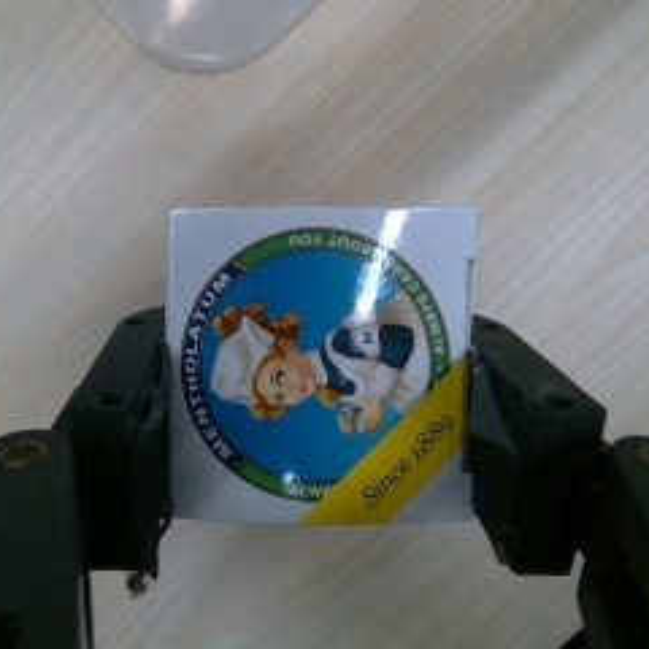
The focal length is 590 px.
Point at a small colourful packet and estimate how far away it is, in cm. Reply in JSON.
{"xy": [317, 301], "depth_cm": 8.8}
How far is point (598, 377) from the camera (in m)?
0.160
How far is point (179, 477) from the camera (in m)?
0.092
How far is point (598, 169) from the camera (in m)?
0.160
